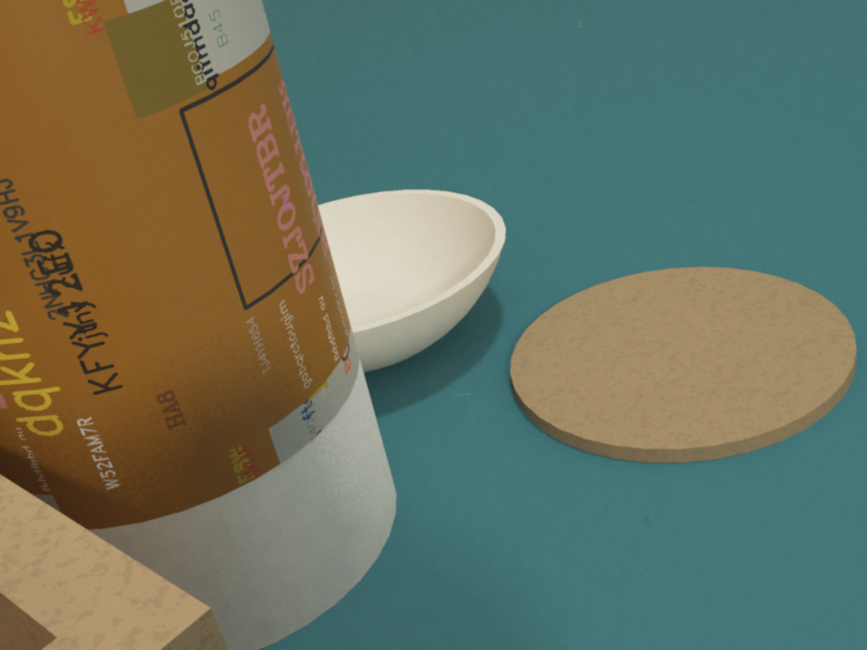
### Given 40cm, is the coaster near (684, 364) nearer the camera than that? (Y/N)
Y

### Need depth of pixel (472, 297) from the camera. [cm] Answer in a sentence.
It's roughly 29.5cm from the lens.

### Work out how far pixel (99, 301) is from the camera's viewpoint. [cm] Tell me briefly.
Somewhere near 17.8cm.

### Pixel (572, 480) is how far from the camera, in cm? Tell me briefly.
Approximately 24.8cm.

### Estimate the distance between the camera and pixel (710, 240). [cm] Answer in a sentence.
Its depth is about 33.9cm.

